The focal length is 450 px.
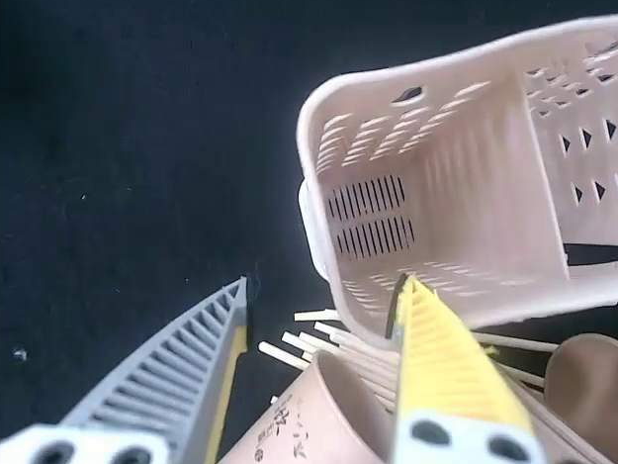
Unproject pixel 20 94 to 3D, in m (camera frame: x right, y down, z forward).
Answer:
(-0.192, -0.091, 0.293)

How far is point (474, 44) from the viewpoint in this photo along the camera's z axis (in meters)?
0.30

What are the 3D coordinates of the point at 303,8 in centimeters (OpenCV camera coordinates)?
(-0.4, -15.0, 30.0)

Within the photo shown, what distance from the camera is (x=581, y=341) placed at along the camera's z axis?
0.28 m

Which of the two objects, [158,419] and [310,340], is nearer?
[158,419]

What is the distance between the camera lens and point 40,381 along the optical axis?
0.882 feet

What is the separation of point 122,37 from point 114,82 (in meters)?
0.03

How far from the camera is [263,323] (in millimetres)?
275

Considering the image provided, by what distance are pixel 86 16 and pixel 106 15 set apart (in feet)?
0.04

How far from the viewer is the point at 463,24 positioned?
0.30 metres

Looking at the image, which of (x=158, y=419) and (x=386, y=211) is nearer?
(x=158, y=419)

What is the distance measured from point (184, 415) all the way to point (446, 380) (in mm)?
50

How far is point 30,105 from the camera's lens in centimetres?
29.1

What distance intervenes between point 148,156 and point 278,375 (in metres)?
0.16

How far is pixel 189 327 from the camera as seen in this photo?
0.352 feet

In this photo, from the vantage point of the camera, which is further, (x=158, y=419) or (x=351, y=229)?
(x=351, y=229)

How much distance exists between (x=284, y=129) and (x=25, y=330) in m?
0.20

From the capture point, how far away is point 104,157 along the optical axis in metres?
0.28

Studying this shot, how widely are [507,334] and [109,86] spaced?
11.67 inches

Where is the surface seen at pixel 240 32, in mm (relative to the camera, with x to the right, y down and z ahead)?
(-46, -133, 298)

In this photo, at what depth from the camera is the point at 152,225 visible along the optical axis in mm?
278
